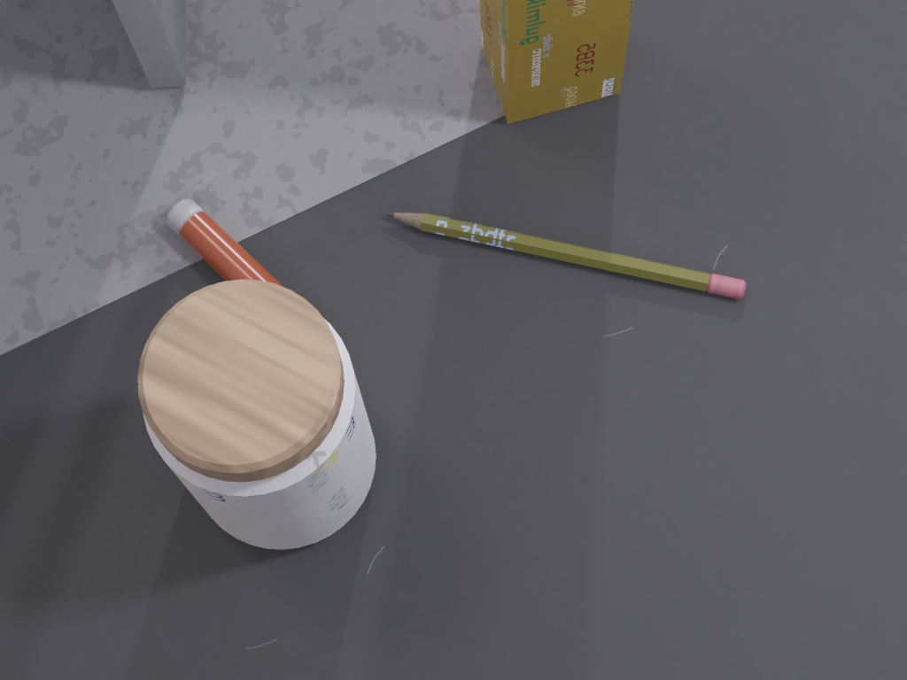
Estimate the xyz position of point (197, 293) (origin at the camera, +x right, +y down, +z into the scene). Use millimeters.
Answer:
(-79, -14, 471)

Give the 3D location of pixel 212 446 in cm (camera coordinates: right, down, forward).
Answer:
(-7.2, 3.2, 45.4)

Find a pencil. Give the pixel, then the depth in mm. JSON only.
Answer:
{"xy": [575, 254], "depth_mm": 580}

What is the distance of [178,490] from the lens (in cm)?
56.2

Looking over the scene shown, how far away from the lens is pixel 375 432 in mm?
567

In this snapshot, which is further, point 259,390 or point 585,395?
point 585,395

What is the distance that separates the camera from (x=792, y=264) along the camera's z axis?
583 millimetres

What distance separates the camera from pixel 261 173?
1.978 feet

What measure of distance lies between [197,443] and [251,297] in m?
0.049

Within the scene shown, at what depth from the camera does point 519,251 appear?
0.585m

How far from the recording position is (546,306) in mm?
581

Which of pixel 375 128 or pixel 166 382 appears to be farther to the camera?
pixel 375 128

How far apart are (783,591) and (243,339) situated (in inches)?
8.53

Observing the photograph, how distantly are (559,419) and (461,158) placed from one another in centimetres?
11.3

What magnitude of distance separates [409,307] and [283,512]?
0.384ft

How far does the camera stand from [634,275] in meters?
0.580

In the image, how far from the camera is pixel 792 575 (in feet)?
1.786
